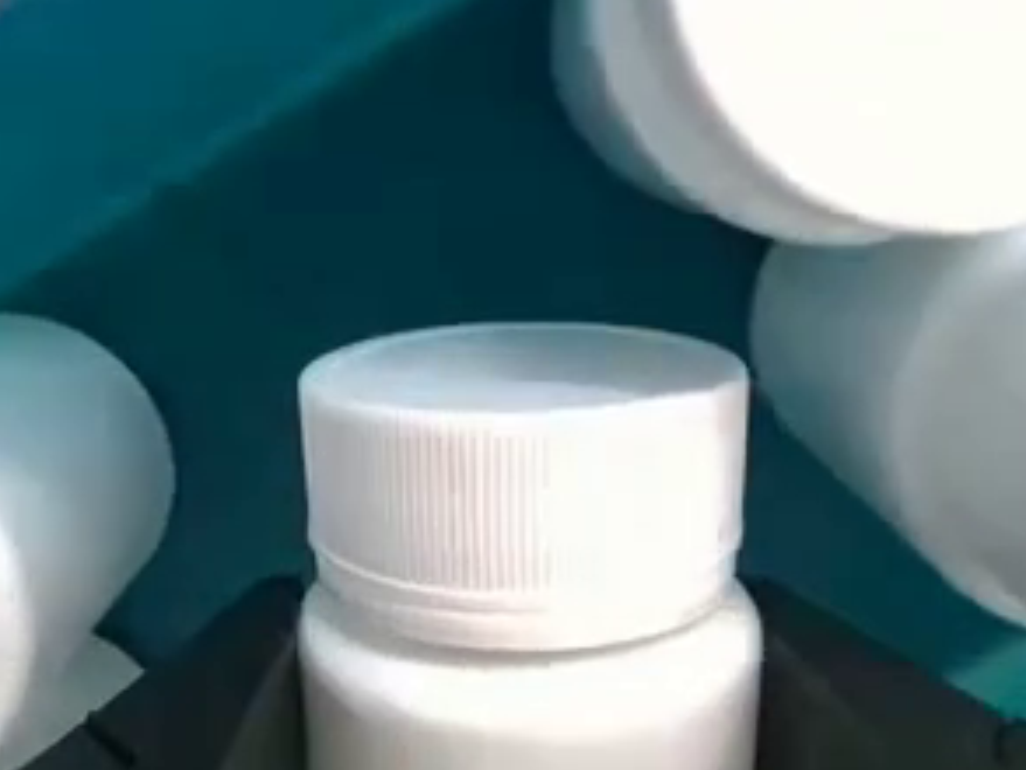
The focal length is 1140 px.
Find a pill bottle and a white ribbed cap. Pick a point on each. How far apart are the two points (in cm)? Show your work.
Pill bottle: at (527, 628), depth: about 7.9 cm
White ribbed cap: at (527, 449), depth: about 7.6 cm
Gap across the image: about 1.2 cm
Depth gap = 7.9 - 7.6 = 0.3 cm
Distance = sqrt(gap across the image^2 + depth gap^2) = sqrt(1.2^2 + 0.3^2) = 1.2 cm
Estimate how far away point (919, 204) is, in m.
0.068
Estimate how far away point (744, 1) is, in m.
0.065
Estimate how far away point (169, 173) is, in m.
0.137
